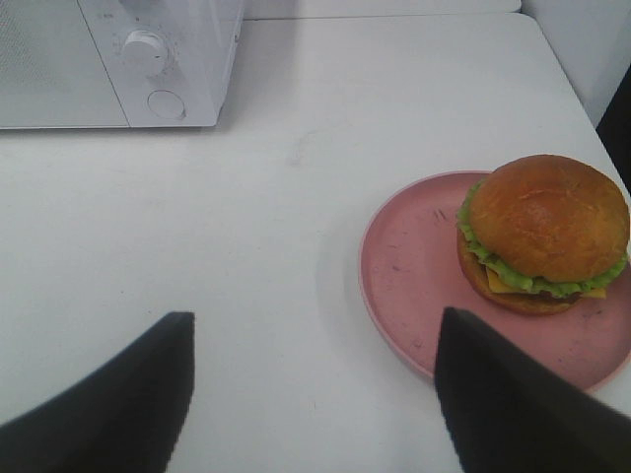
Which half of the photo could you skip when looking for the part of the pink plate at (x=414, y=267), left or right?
left
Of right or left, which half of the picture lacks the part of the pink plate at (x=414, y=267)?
left
